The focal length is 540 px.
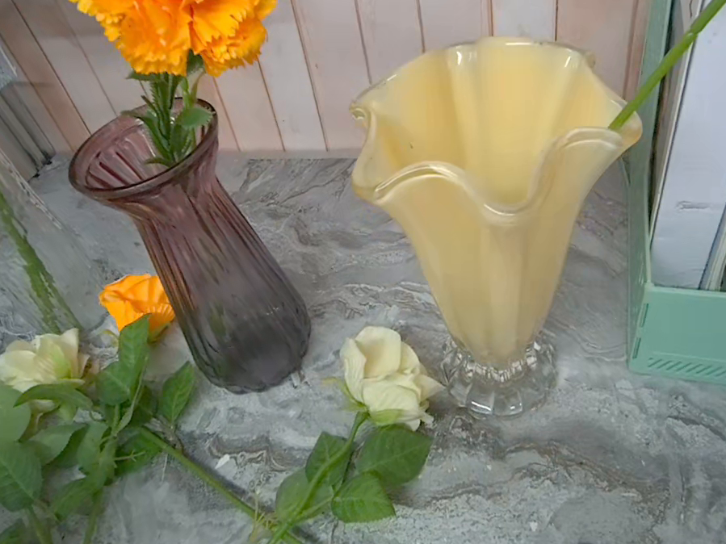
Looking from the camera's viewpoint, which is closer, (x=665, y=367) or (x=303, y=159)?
(x=665, y=367)

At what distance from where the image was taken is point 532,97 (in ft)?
1.028

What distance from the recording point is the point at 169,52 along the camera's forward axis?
244 mm

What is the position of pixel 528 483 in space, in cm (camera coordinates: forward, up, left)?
(37.4, -13.8, -11.7)

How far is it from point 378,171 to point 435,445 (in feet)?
0.723

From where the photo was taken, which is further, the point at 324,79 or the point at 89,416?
the point at 324,79

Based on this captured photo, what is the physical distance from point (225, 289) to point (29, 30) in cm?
54.4

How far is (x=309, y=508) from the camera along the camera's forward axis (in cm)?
38.4

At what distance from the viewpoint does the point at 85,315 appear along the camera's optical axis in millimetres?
573

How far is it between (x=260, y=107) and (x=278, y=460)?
18.11 inches

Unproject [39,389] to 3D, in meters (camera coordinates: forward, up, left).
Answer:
(0.476, -0.092, 0.271)

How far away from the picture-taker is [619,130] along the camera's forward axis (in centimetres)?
24.5

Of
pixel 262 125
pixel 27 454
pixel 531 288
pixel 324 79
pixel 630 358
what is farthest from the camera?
pixel 262 125

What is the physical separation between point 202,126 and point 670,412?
0.372 m

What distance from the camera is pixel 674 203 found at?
353 millimetres

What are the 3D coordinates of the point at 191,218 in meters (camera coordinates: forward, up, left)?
(0.367, 0.033, 0.112)

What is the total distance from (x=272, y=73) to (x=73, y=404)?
420mm

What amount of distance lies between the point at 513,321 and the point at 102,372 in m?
0.378

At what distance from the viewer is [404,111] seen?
31.8cm

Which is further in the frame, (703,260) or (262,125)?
(262,125)

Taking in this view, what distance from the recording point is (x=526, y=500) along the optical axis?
36.7cm

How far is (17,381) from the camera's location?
490mm

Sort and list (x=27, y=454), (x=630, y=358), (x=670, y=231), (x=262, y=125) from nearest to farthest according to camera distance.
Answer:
(x=670, y=231) → (x=630, y=358) → (x=27, y=454) → (x=262, y=125)
